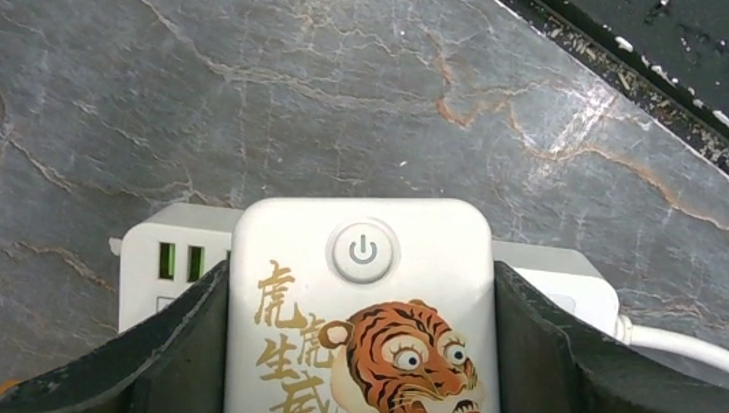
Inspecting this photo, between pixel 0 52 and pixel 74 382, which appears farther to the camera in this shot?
pixel 0 52

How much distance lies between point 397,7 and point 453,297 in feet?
0.377

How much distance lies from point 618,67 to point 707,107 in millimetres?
33

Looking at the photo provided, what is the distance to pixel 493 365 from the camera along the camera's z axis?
121 mm

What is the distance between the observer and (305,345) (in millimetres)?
120

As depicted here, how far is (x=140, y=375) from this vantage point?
8.2 centimetres

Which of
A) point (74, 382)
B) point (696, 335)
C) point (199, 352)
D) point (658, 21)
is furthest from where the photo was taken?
point (696, 335)

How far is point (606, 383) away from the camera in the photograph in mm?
76

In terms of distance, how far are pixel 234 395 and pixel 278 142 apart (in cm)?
11.0

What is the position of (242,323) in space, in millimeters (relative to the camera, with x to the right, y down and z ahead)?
(-25, 24, 121)

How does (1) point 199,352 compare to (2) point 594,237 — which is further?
(2) point 594,237

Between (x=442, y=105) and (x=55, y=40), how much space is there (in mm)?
137

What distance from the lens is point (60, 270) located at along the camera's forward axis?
225 mm

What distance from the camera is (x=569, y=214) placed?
0.684ft

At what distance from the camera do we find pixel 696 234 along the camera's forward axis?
20.7 centimetres

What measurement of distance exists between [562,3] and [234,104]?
0.117 meters

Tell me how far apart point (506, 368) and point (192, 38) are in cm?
15.1

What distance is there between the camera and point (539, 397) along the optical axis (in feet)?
0.331

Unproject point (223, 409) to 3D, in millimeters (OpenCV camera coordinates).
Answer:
(-29, 41, 121)

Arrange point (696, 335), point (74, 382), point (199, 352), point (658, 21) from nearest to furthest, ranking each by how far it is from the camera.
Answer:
point (74, 382) → point (199, 352) → point (658, 21) → point (696, 335)

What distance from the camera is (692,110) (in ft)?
0.652

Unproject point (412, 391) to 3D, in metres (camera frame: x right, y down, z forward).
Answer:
(0.010, 0.037, 0.118)

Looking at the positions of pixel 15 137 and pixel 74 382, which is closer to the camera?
pixel 74 382
